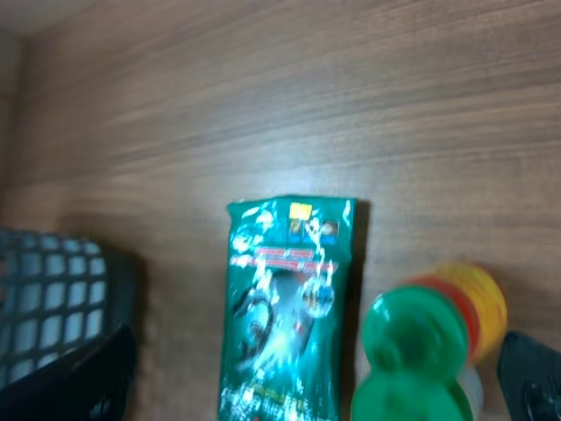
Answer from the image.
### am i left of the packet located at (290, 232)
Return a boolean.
False

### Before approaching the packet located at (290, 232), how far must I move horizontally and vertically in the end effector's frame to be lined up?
Shift 2.5 centimetres to the left and 8.8 centimetres down.

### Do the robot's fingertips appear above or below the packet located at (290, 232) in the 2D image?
The robot's fingertips appear below the packet located at (290, 232) in the 2D image.

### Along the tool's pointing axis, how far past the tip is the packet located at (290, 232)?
Something like 22.8 centimetres.

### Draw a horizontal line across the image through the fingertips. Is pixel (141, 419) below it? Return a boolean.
True.

